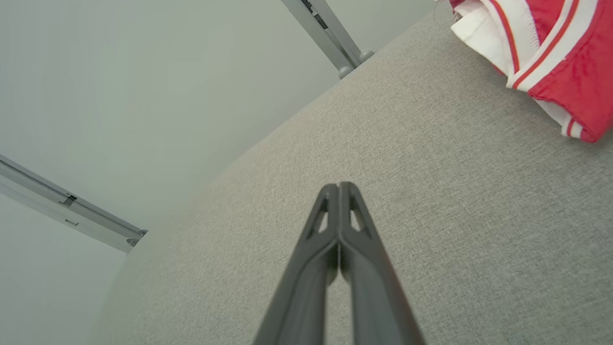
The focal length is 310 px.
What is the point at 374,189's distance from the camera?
0.876 ft

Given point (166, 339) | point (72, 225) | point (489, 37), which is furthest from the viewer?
point (72, 225)

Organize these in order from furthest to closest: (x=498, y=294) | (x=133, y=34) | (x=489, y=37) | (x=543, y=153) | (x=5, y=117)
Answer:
(x=5, y=117) > (x=133, y=34) > (x=489, y=37) > (x=543, y=153) > (x=498, y=294)

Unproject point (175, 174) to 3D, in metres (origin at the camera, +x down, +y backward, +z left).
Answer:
(0.005, -1.062, 0.432)

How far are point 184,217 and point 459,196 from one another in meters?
0.47

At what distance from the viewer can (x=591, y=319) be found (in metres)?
0.14

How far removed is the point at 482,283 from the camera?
6.86 inches

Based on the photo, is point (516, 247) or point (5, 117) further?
point (5, 117)

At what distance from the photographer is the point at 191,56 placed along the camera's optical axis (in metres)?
0.81

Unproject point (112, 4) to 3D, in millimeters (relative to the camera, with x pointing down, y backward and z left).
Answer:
(-390, -728, 449)

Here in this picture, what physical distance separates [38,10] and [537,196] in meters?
1.03

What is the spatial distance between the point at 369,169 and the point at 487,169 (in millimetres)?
103

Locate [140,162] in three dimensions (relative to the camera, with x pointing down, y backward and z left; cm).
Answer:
(-3.4, -102.7, 53.0)

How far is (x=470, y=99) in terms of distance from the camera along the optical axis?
251 millimetres

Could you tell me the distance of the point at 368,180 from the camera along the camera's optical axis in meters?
0.28

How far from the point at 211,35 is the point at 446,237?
0.76 m

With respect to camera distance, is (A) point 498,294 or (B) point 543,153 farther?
(B) point 543,153

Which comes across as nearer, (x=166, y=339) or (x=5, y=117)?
(x=166, y=339)

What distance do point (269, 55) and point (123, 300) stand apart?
0.62m

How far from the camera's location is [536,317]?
0.492 ft

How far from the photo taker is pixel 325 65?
0.82 metres

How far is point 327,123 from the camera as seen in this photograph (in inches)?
15.59

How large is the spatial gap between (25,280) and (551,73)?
127.6cm
